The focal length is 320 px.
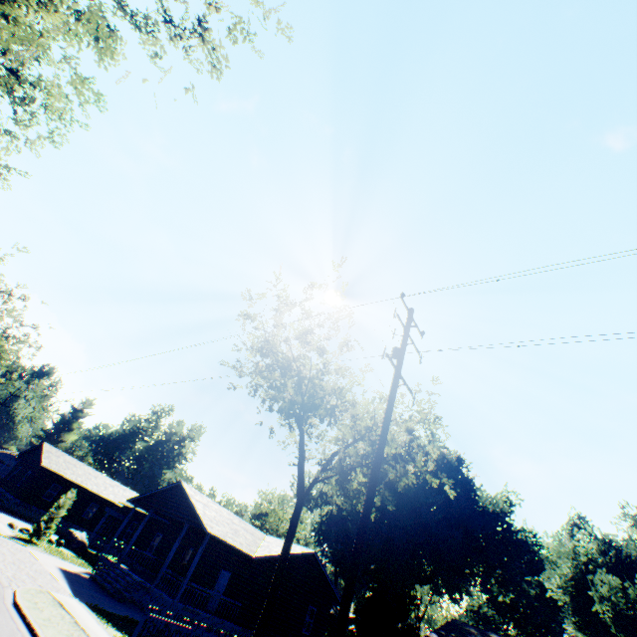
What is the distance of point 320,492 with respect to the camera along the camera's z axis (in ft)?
138

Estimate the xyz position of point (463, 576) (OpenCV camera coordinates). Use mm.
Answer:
(19353, 34516, 42562)

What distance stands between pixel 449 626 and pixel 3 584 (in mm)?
20692

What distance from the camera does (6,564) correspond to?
1439cm

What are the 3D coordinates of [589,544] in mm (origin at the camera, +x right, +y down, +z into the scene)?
(34275, 28615, 40250)

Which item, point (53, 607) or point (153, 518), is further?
point (153, 518)

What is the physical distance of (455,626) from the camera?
17.3 meters

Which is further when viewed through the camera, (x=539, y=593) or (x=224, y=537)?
(x=539, y=593)

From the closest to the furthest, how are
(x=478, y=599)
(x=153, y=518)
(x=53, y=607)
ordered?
1. (x=53, y=607)
2. (x=153, y=518)
3. (x=478, y=599)

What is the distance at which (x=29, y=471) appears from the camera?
36562 millimetres

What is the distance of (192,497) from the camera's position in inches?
872

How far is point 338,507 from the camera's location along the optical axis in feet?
125

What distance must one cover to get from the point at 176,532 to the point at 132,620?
14.0m

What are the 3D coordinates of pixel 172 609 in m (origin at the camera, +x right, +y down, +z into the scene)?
(-7.88, 15.72, 17.20)

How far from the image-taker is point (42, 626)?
9773mm

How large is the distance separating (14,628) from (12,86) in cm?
2292

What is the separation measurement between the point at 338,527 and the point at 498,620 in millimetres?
57472

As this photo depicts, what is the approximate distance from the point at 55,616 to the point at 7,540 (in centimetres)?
1251

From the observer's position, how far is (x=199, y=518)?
20109mm

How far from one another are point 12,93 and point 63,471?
123ft

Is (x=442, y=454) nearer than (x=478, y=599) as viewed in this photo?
Yes

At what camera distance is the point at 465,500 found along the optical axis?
39875 millimetres

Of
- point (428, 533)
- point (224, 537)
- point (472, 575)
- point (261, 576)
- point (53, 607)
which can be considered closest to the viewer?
point (53, 607)
